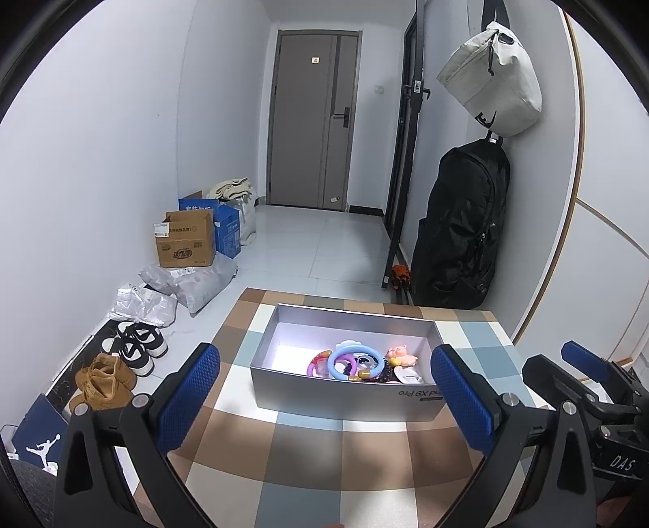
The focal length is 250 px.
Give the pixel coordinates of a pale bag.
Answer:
(495, 77)

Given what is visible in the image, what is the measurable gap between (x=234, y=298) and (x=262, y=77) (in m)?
2.16

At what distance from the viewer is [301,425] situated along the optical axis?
204 mm

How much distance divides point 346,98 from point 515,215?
220.3 centimetres

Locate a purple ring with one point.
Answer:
[311, 368]

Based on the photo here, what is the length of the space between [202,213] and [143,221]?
28.7 cm

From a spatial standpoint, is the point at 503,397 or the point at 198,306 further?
the point at 198,306

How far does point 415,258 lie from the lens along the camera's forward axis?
2.274ft

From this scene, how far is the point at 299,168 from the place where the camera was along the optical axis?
7.671 ft

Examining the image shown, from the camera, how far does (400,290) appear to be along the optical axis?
1187mm

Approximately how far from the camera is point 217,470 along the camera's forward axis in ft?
0.49

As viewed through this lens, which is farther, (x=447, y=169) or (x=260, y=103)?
(x=260, y=103)

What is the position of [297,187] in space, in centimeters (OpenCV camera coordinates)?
(-27.1, -91.4, 243.5)

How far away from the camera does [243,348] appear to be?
283 millimetres

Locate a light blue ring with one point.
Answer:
(339, 360)

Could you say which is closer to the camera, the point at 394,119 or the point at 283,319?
the point at 283,319

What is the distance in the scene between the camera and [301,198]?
2.49 meters

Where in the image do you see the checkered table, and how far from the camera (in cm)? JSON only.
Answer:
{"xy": [308, 459], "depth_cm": 17.3}

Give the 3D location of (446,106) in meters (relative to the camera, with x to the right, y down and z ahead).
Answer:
(0.533, -0.737, 0.800)

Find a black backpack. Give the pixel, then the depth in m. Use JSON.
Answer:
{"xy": [463, 228], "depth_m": 0.472}

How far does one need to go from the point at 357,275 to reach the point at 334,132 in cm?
159.7

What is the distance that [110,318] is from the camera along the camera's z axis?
0.71 meters

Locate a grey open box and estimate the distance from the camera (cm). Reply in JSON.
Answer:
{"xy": [284, 390], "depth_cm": 19.6}
